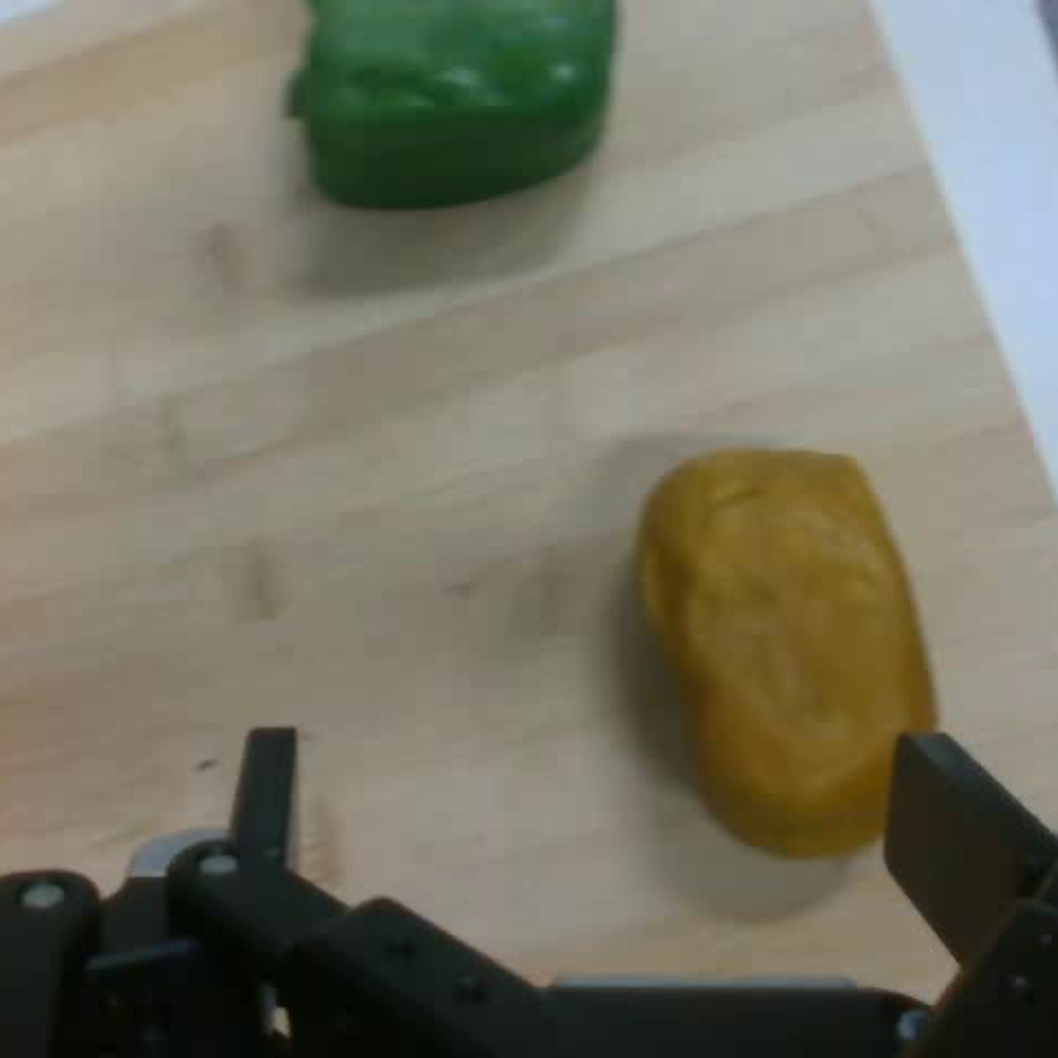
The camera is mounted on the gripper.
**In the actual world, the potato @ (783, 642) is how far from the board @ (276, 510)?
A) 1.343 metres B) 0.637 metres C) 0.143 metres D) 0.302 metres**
C) 0.143 metres

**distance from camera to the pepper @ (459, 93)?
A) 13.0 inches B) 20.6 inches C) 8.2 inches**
A) 13.0 inches

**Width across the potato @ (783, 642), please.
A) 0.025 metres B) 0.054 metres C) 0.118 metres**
B) 0.054 metres

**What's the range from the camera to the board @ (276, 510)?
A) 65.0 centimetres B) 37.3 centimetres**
B) 37.3 centimetres

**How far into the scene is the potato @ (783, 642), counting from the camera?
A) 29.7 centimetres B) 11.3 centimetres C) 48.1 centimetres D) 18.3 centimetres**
A) 29.7 centimetres

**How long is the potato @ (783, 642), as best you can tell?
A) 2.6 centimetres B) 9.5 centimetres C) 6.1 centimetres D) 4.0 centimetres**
B) 9.5 centimetres

